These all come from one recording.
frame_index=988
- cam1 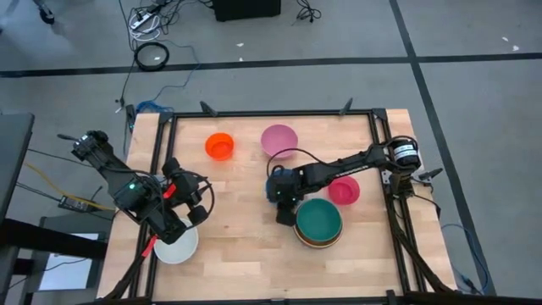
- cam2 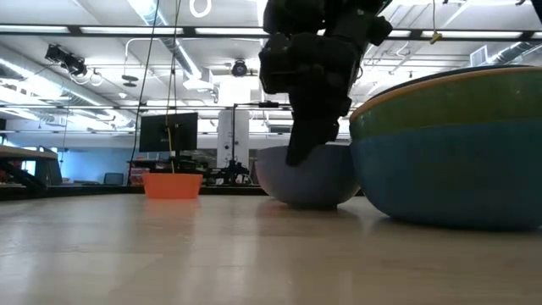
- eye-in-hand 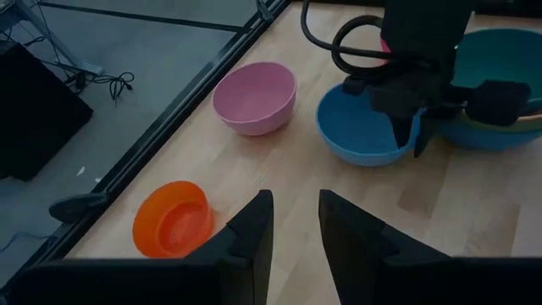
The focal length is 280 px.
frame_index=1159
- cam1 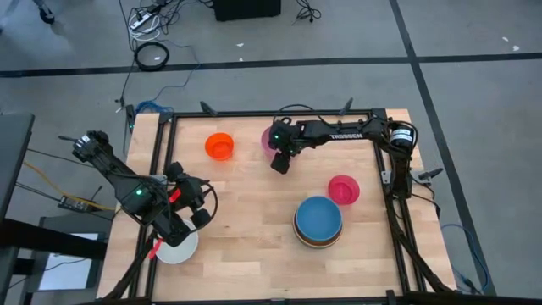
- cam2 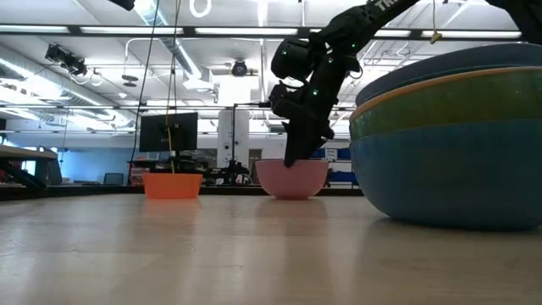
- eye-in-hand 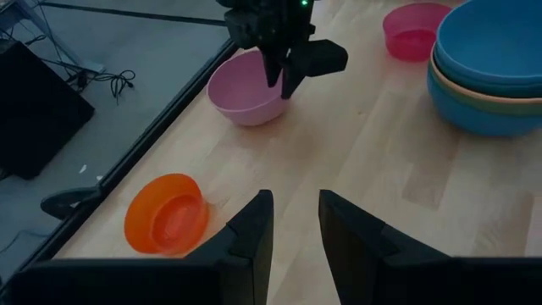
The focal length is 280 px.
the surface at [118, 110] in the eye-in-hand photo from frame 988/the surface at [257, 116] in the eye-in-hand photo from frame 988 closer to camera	the surface at [257, 116] in the eye-in-hand photo from frame 988
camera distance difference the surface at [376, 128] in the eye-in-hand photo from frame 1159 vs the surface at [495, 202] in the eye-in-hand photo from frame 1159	10 cm
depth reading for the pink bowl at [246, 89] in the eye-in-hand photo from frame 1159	50 cm
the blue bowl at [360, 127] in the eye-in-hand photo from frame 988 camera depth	44 cm
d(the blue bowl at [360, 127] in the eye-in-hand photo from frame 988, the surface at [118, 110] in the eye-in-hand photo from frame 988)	197 cm
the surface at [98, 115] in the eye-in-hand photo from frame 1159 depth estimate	195 cm
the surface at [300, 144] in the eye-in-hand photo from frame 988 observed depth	47 cm
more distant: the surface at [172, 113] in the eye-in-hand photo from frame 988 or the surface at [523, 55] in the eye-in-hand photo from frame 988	the surface at [172, 113] in the eye-in-hand photo from frame 988
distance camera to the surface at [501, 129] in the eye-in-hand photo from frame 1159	33 cm
